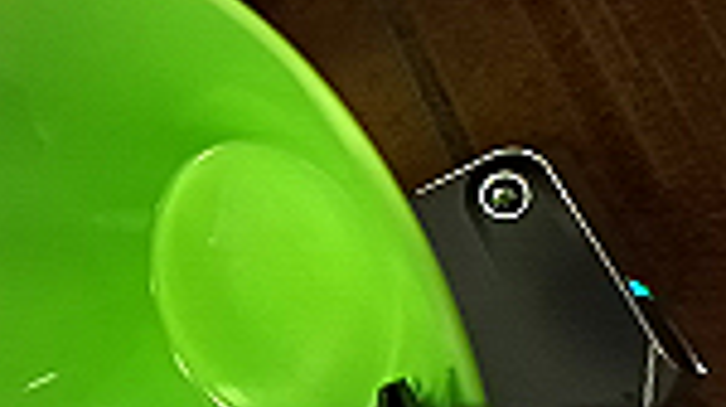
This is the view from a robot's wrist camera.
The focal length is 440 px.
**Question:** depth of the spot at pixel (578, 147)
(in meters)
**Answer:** 0.727m.

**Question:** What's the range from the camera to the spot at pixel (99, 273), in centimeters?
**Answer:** 17.6cm.

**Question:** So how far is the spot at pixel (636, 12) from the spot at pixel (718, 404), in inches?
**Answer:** 23.6in.

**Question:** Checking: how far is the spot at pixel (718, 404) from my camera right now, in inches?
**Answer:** 26.2in.

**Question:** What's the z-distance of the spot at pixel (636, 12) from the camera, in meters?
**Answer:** 0.676m.

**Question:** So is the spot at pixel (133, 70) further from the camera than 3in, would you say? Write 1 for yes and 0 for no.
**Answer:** 1

